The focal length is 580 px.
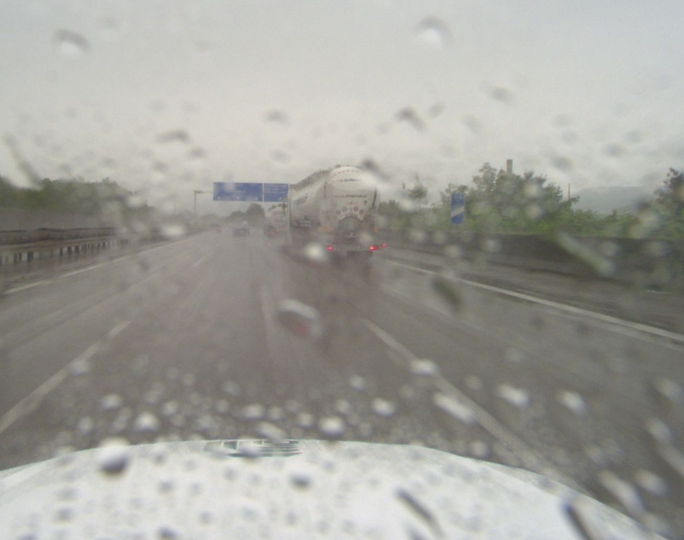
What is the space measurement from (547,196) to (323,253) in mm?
22915

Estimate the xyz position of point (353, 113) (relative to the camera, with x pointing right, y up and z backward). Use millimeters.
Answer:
(231, 5649, -21052)

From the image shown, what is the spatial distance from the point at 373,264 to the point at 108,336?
1467 centimetres

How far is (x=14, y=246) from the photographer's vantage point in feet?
60.0

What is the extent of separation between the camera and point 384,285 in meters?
21.8

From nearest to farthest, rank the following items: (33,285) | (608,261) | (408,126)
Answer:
(33,285) → (608,261) → (408,126)

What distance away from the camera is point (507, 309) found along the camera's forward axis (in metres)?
29.3

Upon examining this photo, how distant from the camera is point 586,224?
24.4 metres

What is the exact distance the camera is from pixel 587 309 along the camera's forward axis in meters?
11.0

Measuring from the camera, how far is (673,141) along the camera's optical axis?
540 inches

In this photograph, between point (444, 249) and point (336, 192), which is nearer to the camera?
point (336, 192)

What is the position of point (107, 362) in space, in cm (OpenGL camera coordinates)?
(-260, -101, -612)

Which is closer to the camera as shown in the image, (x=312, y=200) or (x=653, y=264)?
(x=653, y=264)

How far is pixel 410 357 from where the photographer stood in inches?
267

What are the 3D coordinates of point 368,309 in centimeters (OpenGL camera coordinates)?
(73, -137, -2177)

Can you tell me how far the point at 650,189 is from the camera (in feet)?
46.1

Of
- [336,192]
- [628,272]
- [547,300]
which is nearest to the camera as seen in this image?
[547,300]

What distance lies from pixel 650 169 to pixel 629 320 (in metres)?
5.55

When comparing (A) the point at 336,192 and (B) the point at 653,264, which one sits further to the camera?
(A) the point at 336,192

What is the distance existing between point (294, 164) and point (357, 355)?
23.7 feet

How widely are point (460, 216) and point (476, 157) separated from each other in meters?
2.94

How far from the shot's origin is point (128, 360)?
6.30 m

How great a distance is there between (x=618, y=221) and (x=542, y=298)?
12.5 m
